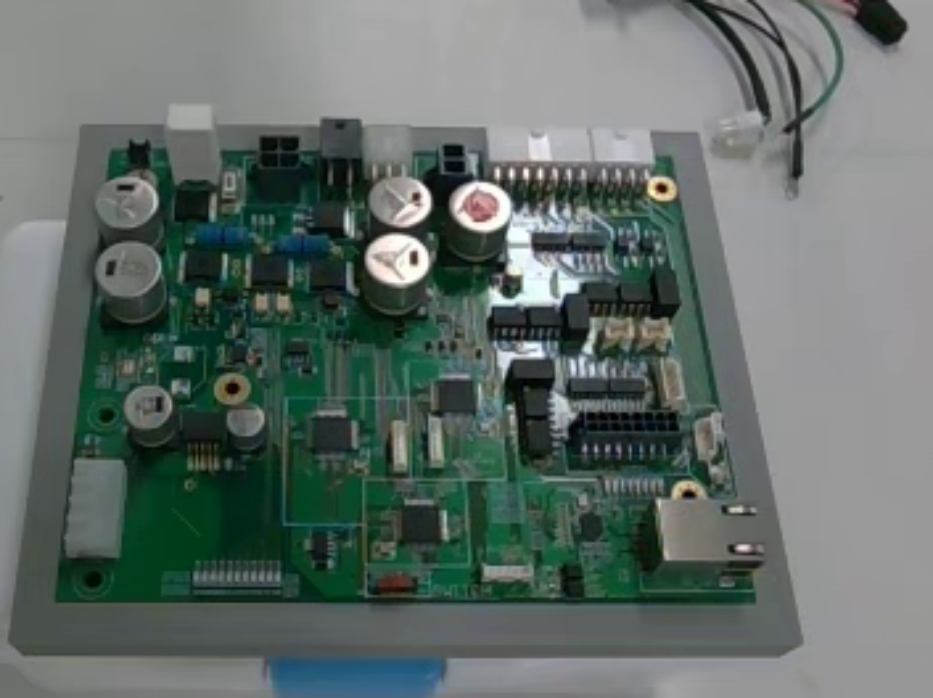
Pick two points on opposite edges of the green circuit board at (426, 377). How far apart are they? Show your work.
Actual size ≈ 17.0 cm
Edges: (84, 376), (713, 379)
Size in pixels = √((713 − 84)² + (379 − 376)²) = 629 px
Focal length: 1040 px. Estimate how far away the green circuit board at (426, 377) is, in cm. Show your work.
Depth = focal length × actual size ÷ size in pixels = 1040 × 17.0 ÷ 629 = 28.1 cm
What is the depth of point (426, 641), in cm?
24.9
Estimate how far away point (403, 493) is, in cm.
26.6
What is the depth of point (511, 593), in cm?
25.5
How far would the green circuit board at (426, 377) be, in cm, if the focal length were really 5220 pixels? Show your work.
Depth = focal length × actual size ÷ size in pixels = 5220 × 17.0 ÷ 629 = 141.1 cm
